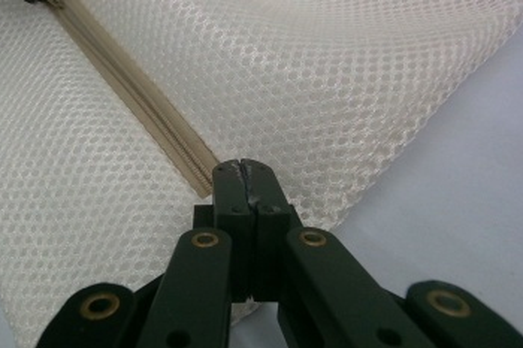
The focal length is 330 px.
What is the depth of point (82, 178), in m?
0.10
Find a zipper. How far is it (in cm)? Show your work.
Position in the image: (144, 96)
Endpoints: (123, 101), (148, 80)
Size in pixels = sqrt((148 - 123)^2 + (101 - 80)^2) = 33 px
True size ≈ 1.3 cm
Distance from the camera = focal length * true size / size in pixels = 330 * 1.3 / 33 = 13.0 cm
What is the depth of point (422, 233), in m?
0.11
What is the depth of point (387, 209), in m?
0.12
